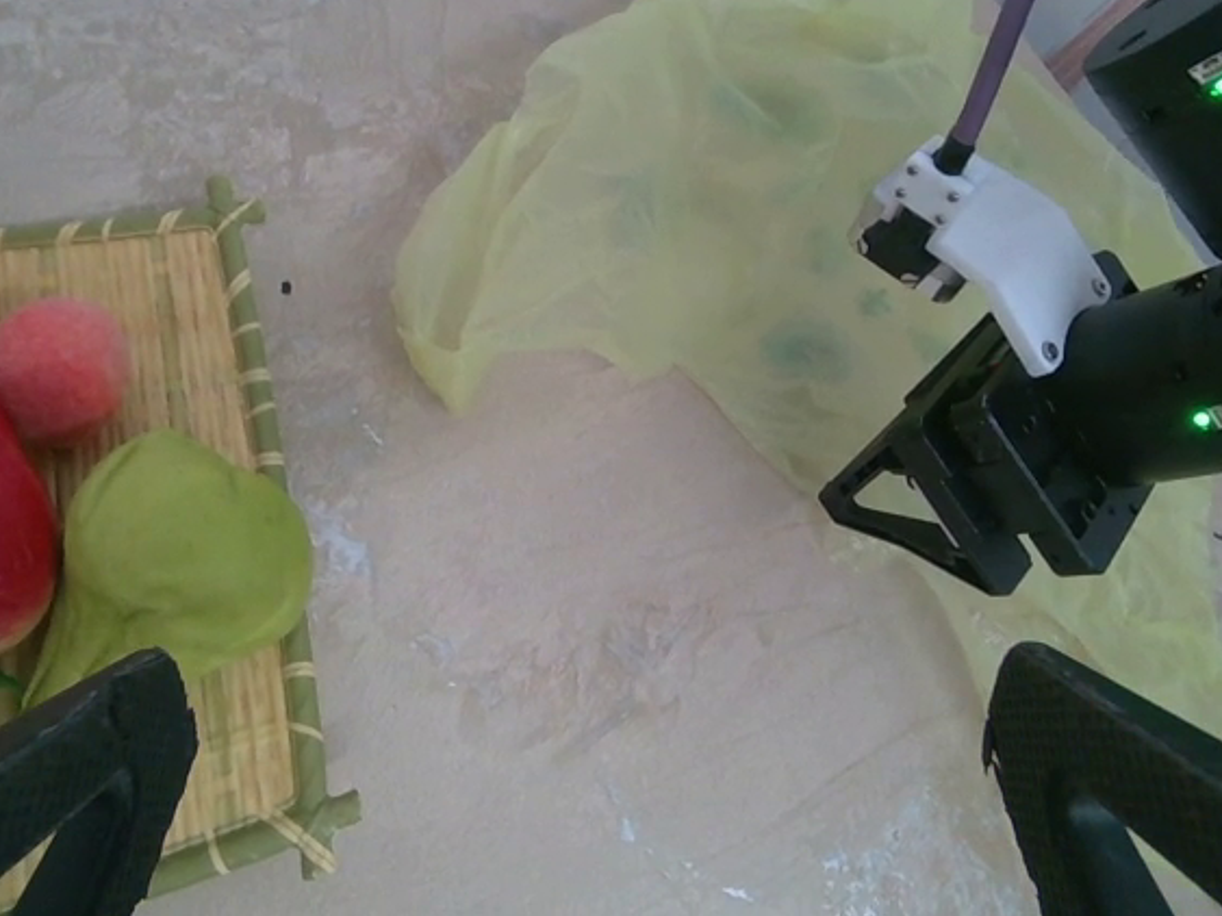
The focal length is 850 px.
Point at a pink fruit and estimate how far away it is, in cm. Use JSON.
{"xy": [55, 365], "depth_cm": 23.5}
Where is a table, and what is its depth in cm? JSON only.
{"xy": [608, 665], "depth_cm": 30.1}
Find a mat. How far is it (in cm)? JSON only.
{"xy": [133, 296], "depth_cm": 28.3}
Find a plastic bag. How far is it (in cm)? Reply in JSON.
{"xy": [760, 250], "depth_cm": 41.3}
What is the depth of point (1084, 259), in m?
0.27
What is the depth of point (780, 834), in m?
0.30
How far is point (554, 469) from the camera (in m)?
0.33
